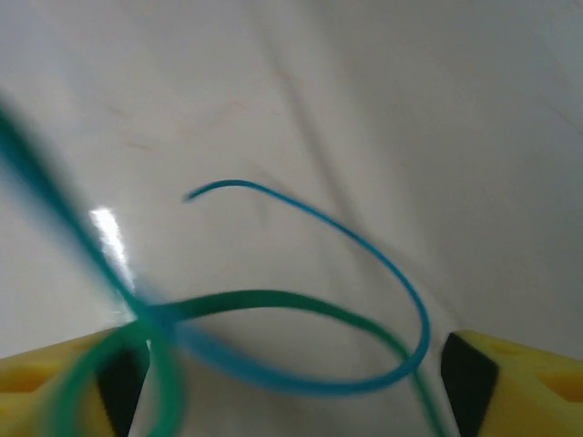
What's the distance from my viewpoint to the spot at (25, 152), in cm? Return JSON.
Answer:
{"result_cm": 12.5}
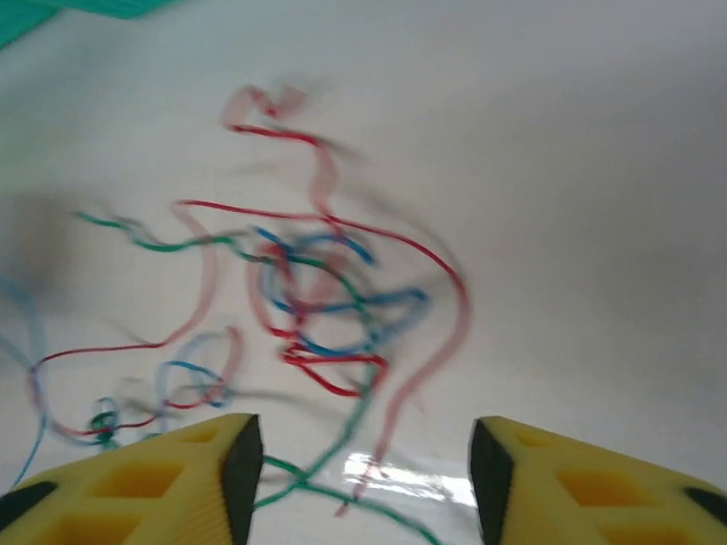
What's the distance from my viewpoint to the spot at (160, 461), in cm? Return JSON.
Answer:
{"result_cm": 7.1}
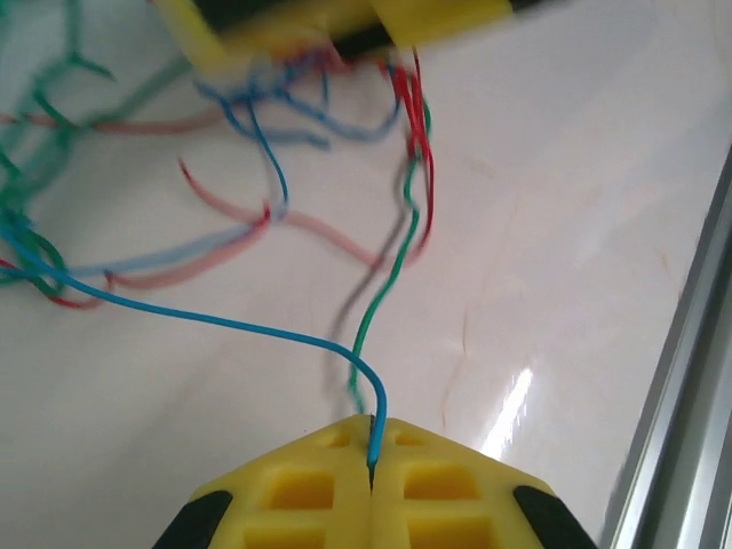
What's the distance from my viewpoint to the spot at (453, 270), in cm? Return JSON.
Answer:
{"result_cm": 19.3}
